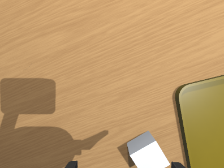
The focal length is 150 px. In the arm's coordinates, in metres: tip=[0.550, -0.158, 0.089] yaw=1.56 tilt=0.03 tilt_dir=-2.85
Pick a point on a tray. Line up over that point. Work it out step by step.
Tray: at (219, 128)
Where the gripper would land: (117, 118)
Error right in the image ≈ 0.156 m
Error up in the image ≈ -0.013 m
Image right, in the arm's axes = (cos(yaw), sin(yaw)) = (cos(1.56), sin(1.56)) = (0.011, 1.000)
Image up, in the arm's axes = (-sin(yaw), cos(yaw)) = (-1.000, 0.011)
Move = error right × image right + error up × image up = 0.156 × (0.011, 1.000) + (-0.013) × (-1.000, 0.011) = (0.015, 0.156) m
Target = tip + move = (0.550, -0.158) + (0.015, 0.156) = (0.565, -0.002) m
Distance to move = √(0.015² + 0.156²) = 0.157 m
Lined up before the move (within 0.02 m)? 0.157 ≥ 0.02, so no
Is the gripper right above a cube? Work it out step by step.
Cube: at (147, 154)
Where the gripper would land: (117, 118)
Error right in the image ≈ 0.038 m
Error up in the image ≈ -0.039 m
Image right, in the arm's axes = (cos(yaw), sin(yaw)) = (cos(1.56), sin(1.56)) = (0.011, 1.000)
Image up, in the arm's axes = (-sin(yaw), cos(yaw)) = (-1.000, 0.011)
Move = error right × image right + error up × image up = 0.038 × (0.011, 1.000) + (-0.039) × (-1.000, 0.011) = (0.039, 0.038) m
Target = tip + move = (0.550, -0.158) + (0.039, 0.038) = (0.589, -0.120) m
Distance to move = √(0.039² + 0.038²) = 0.054 m
Lined up (within 0.02 m)? 0.054 ≥ 0.02, so no
